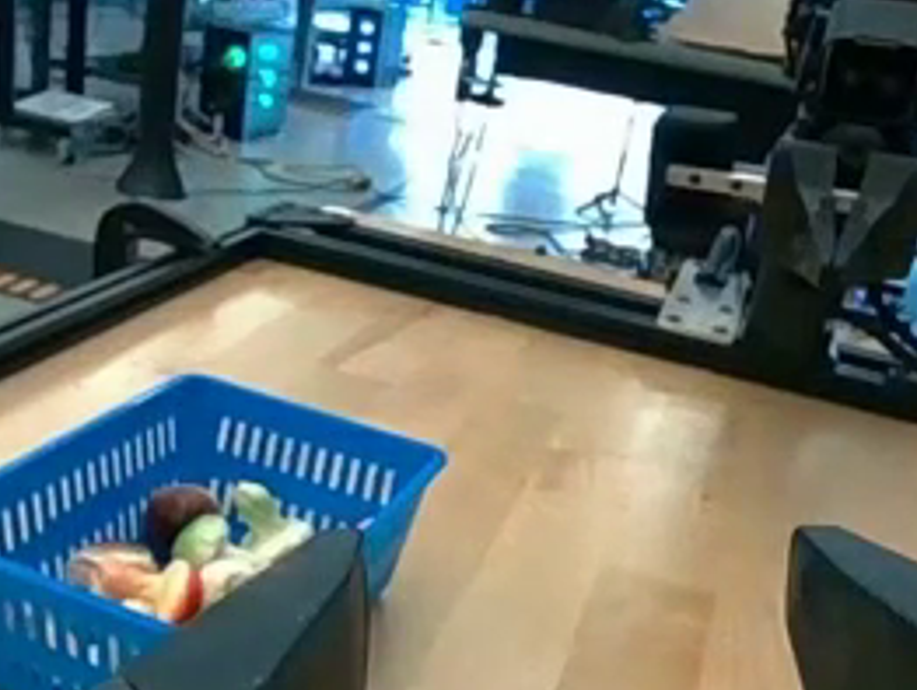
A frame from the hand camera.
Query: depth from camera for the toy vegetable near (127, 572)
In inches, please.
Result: 14.4 inches
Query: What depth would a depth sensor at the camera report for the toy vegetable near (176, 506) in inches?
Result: 16.4 inches
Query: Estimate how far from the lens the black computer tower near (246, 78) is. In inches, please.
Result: 172.4 inches
